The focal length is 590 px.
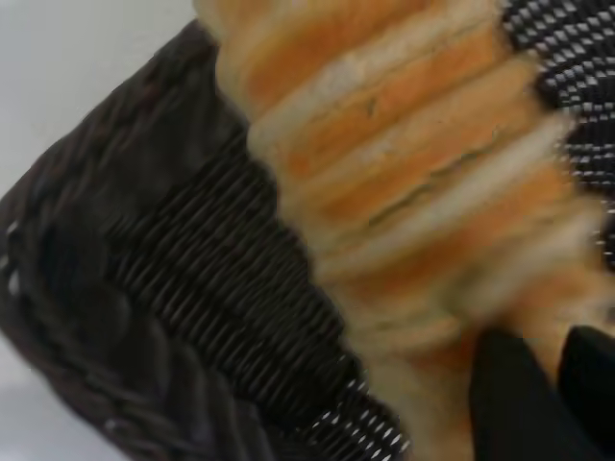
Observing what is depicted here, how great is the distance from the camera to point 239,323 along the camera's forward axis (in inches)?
11.56

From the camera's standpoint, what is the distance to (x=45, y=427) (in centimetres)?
26.1

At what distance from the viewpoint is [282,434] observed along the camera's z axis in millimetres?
299

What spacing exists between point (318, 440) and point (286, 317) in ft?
0.217

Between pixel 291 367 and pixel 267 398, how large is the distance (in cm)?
1.9

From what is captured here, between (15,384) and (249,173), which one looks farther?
(249,173)

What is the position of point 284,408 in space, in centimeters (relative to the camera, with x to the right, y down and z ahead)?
(-1.5, 8.7, 30.0)

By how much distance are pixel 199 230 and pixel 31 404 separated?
4.16 inches

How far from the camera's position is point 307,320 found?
0.307 metres

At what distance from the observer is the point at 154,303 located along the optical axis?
0.278 metres

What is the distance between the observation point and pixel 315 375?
12.10 inches

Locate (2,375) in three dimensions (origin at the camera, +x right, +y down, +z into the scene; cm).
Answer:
(-13.4, 5.9, 25.6)

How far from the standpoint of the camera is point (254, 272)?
0.975 feet

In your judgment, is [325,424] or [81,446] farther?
[325,424]

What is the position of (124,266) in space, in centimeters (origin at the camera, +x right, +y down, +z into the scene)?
(-8.8, 1.3, 27.4)

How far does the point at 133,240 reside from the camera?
0.905 ft

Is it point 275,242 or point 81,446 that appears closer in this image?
point 81,446

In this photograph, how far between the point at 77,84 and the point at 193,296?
0.112 metres

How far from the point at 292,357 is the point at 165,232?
0.090 m

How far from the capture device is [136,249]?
276 mm

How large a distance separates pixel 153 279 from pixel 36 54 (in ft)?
0.377
